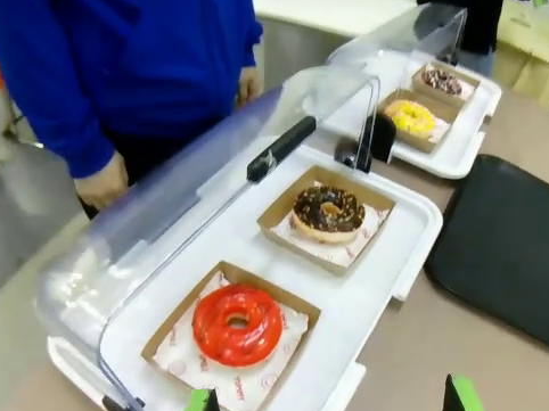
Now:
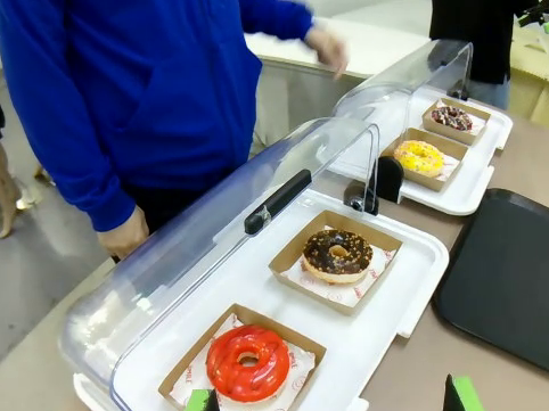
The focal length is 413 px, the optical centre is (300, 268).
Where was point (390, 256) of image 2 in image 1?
[382, 216]
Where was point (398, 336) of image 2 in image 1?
[393, 299]
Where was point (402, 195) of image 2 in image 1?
[393, 154]
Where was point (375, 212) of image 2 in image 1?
[367, 170]
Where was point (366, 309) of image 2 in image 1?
[358, 269]
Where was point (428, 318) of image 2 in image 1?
[422, 281]
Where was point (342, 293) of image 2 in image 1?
[333, 252]
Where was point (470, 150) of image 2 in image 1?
[461, 115]
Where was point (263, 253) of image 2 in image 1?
[251, 208]
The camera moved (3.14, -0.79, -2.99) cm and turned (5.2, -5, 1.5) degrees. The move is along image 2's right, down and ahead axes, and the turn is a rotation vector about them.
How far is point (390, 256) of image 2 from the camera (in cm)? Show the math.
Same point in image 1: (382, 216)
Lens distortion: small
Without the rotation = (382, 216) rotated by (-5.2, 5, -1.5) degrees = (419, 250)
Parallax in x = 419 - 390 = 29 px
Pixels from centre = 419 - 300 = 119 px
Depth = (focal length * move right - pixels from centre * move ahead) / parallax = (413 * 3.14 - 119 * (-2.99)) / 29 = (1296.82 - (-355.81)) / 29 = 1652.63 / 29 = 57.0 cm
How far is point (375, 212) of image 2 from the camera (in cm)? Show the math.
Same point in image 1: (367, 170)
Lens distortion: small
Without the rotation = (367, 170) rotated by (-5.2, 5, -1.5) degrees = (401, 205)
Parallax in x = 401 - 375 = 26 px
Pixels from centre = 401 - 300 = 101 px
Depth = (focal length * move right - pixels from centre * move ahead) / parallax = (413 * 3.14 - 101 * (-2.99)) / 26 = (1296.82 - (-301.99)) / 26 = 1598.81 / 26 = 61.5 cm
